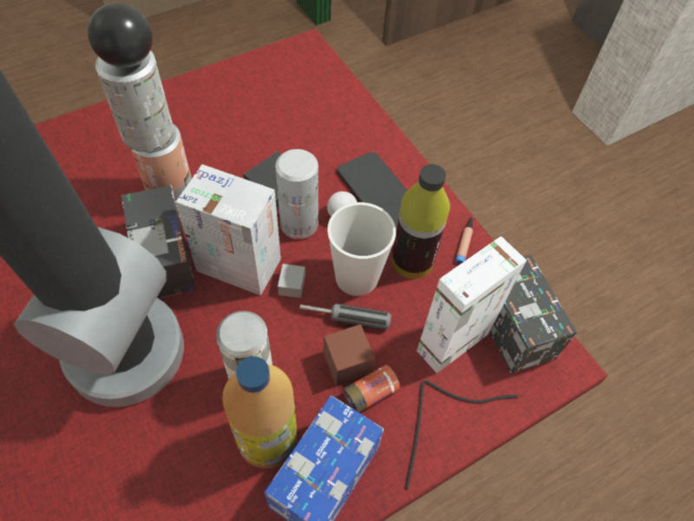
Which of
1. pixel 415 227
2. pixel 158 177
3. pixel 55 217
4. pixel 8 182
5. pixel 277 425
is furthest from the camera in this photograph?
pixel 158 177

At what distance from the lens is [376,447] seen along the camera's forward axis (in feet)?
2.304

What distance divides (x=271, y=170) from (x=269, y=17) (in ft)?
6.148

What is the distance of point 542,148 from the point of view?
7.369ft

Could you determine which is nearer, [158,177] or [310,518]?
[310,518]

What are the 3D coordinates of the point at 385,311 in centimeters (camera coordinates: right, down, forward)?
(5.1, 6.7, 83.4)

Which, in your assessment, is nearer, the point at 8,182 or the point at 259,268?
the point at 8,182

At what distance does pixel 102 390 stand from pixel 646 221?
1885 mm

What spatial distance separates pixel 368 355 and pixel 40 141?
1.376 ft

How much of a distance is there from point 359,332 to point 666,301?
4.952 ft

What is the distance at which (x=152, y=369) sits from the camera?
74.0 cm

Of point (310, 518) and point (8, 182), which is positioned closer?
point (8, 182)

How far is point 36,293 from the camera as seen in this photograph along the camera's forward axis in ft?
1.938

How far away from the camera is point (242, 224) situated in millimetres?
713

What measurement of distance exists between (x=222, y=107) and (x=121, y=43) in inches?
14.24

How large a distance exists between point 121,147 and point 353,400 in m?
0.542

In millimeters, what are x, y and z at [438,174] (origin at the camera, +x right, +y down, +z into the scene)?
(105, -98, 722)

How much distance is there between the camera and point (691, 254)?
2024 millimetres

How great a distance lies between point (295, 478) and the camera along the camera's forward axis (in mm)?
643

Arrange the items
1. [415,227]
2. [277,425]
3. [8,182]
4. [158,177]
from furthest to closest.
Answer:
1. [158,177]
2. [415,227]
3. [277,425]
4. [8,182]

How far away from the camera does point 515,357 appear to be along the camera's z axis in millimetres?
766

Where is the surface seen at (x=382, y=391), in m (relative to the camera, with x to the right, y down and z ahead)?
(0.041, 0.154, 0.745)

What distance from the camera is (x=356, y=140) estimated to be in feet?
3.265
